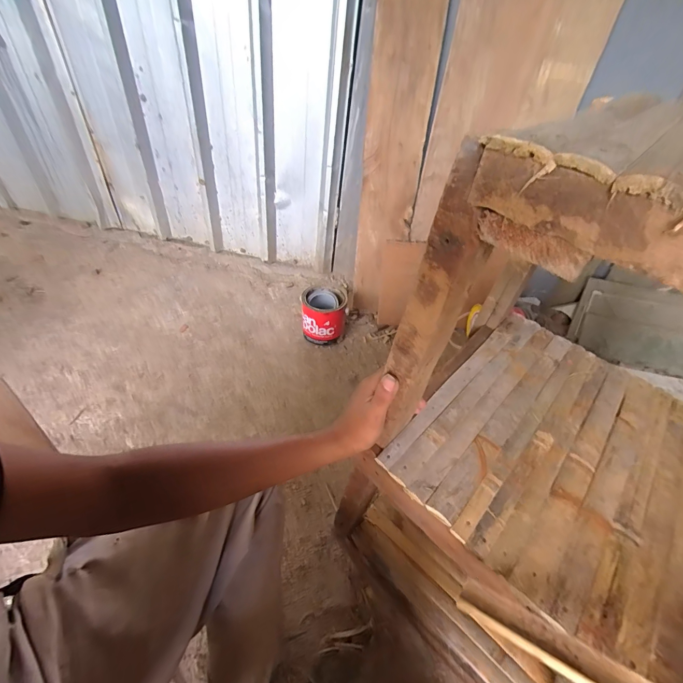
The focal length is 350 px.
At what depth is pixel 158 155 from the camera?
1.301 meters

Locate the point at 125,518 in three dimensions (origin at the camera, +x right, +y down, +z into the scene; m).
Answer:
(-0.211, 0.173, 0.335)

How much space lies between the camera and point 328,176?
1224 millimetres

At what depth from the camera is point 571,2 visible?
32.03 inches

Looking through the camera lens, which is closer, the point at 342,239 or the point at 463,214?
the point at 463,214

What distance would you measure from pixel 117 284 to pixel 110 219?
0.473 metres

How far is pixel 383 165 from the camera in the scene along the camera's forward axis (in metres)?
1.040

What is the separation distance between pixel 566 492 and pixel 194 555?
492mm

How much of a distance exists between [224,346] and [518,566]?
0.999 metres

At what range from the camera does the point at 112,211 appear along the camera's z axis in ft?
5.164

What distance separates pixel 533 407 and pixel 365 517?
0.401m

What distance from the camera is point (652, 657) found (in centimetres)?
31.5

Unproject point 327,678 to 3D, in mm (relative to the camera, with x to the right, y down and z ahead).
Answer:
(-26, 582, 600)

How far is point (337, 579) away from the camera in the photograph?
0.715 m

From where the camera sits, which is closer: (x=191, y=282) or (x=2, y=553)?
(x=2, y=553)

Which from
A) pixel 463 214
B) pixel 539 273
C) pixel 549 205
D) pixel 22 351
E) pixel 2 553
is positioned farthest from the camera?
pixel 539 273

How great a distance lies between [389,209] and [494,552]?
987 millimetres

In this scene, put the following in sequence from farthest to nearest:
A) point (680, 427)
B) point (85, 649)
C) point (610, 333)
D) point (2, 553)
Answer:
1. point (610, 333)
2. point (2, 553)
3. point (680, 427)
4. point (85, 649)

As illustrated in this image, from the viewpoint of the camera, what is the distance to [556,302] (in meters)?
1.338

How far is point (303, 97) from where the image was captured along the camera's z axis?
1141 millimetres

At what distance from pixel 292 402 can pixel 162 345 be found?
0.490m

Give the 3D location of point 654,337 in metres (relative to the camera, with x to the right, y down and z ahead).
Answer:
(1.062, -0.015, 1.189)
